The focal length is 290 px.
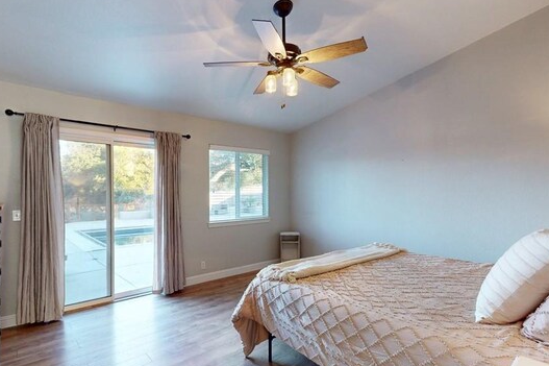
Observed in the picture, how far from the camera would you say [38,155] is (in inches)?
117

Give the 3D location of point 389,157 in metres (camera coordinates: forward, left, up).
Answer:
(4.31, -1.63, 0.35)

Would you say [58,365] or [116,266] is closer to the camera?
[58,365]

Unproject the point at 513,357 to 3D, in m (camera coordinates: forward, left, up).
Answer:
(1.27, -1.00, -0.74)

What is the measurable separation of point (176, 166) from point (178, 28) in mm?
1912

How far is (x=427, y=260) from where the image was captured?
9.59 ft

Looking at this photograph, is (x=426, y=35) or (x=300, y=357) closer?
(x=300, y=357)

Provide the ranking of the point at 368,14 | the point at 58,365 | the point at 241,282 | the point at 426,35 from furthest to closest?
the point at 241,282, the point at 426,35, the point at 368,14, the point at 58,365

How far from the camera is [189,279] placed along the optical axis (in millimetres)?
4172

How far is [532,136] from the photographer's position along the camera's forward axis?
3.22 metres

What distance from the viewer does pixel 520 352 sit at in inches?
51.3

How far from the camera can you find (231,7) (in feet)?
7.81

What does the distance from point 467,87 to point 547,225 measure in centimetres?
173

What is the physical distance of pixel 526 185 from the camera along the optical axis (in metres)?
3.24

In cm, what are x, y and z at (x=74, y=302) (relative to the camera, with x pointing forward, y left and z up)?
(329, 236, -141)

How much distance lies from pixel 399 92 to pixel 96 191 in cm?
420

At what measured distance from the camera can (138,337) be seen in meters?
2.68

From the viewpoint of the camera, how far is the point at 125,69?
291cm

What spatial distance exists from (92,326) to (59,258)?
832 millimetres

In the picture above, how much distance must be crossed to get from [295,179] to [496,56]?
3261 millimetres

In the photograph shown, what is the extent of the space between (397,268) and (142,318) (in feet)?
8.75

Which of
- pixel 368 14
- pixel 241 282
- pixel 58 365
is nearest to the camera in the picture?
pixel 58 365

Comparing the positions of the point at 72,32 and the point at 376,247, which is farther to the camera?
the point at 376,247
